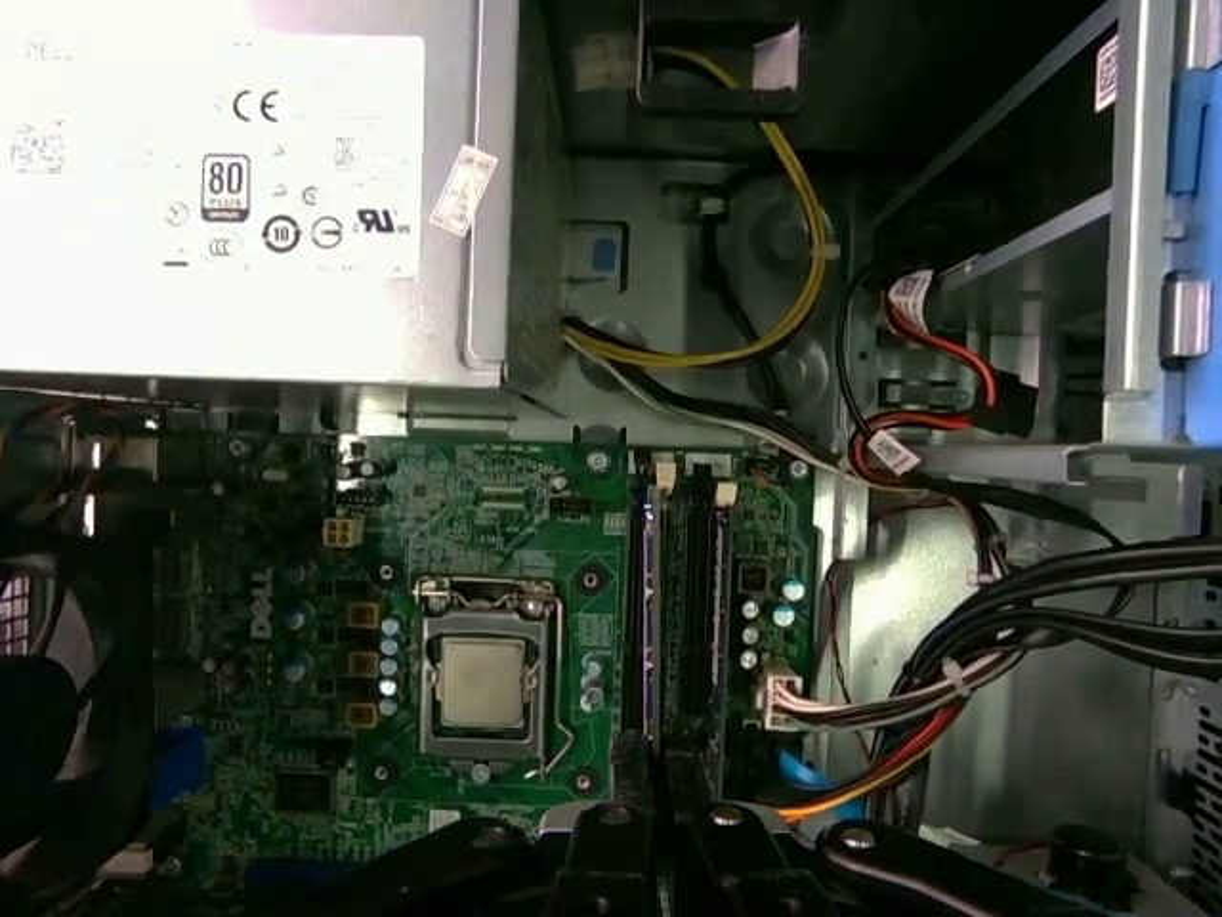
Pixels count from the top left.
the CPU socket aperture needed - 4.5 centimetres
camera range to the CPU socket - 27.2 centimetres
object length the CPU socket - 6.6 centimetres
